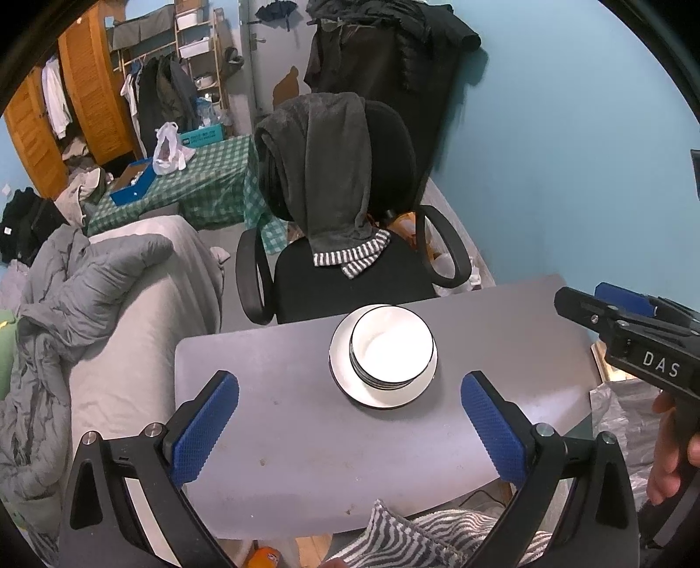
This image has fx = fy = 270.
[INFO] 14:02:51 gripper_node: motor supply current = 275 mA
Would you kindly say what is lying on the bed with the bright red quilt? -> The quilt is actually grey.
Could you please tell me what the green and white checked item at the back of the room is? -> It is a checked cloth draped over a piece of furniture.
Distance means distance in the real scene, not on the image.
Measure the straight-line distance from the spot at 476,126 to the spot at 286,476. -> 113.9 centimetres
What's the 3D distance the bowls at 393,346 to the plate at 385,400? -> 8.5 centimetres
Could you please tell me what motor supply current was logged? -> The logged motor supply current was 275 mA.
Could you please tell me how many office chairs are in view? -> There is one office chair.
